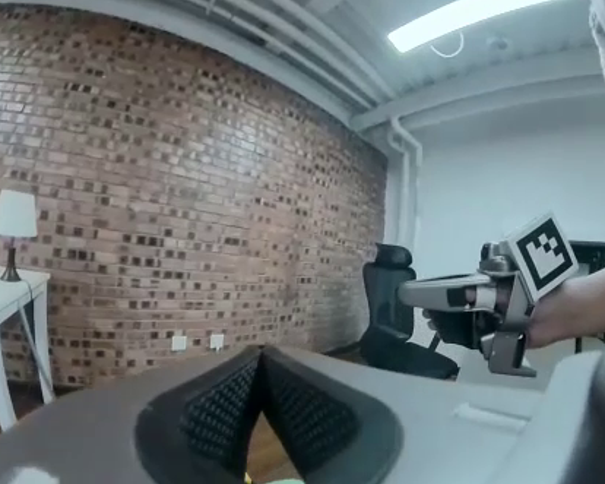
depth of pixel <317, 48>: 1.35 meters
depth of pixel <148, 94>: 0.93 meters
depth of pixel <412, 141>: 2.11 meters
